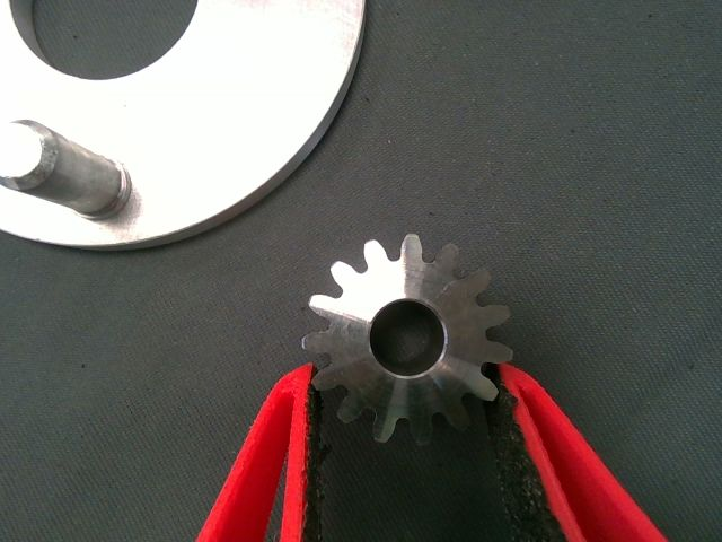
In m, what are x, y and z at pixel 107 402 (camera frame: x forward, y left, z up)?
(0.108, 0.065, -0.031)

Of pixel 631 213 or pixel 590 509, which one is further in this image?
pixel 631 213

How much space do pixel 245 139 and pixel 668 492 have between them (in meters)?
0.135

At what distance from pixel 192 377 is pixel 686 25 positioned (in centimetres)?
15.9

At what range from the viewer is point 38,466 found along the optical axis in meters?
0.107

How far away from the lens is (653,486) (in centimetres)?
10.5

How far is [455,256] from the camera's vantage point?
87mm

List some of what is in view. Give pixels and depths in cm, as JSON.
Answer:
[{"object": "disc", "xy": [258, 124], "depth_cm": 10.8}]

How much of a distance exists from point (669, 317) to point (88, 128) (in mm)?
155

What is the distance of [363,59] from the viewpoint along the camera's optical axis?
11.6 cm

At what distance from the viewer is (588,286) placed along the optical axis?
0.109m

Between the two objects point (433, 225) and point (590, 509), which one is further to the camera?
point (433, 225)

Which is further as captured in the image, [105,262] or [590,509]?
[105,262]

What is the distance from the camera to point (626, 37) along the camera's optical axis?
0.115 metres

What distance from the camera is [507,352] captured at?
85 millimetres

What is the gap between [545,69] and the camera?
11.5 cm

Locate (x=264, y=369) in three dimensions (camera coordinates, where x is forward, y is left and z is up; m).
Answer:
(0.108, 0.025, -0.023)

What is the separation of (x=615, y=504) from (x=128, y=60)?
14.6 centimetres
